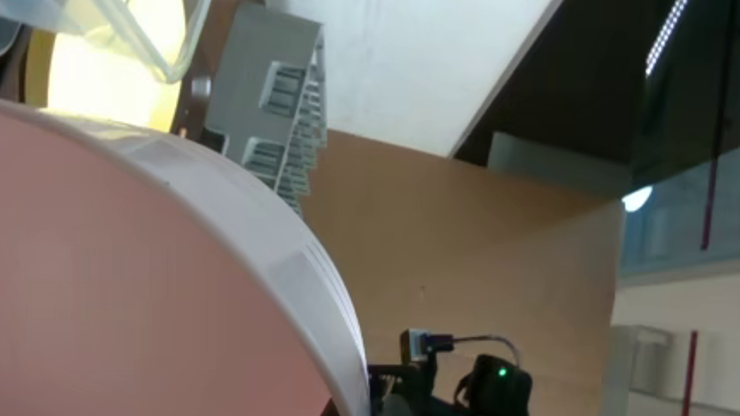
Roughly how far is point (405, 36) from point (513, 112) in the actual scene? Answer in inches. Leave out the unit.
10.5
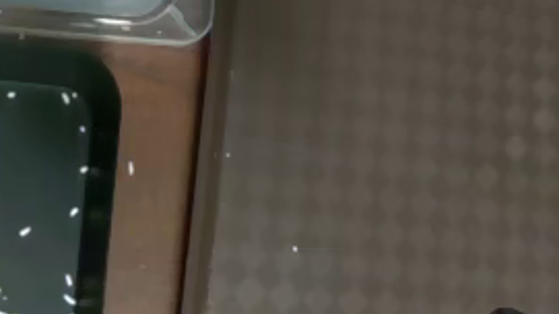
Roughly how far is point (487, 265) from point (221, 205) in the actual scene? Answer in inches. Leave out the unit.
5.7
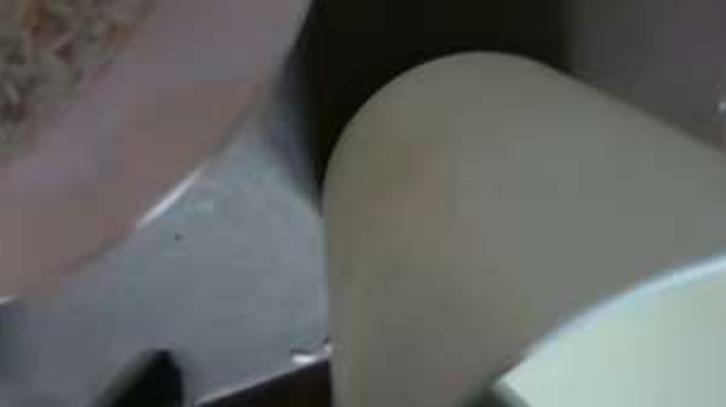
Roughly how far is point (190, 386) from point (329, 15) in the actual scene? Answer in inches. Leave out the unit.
3.5
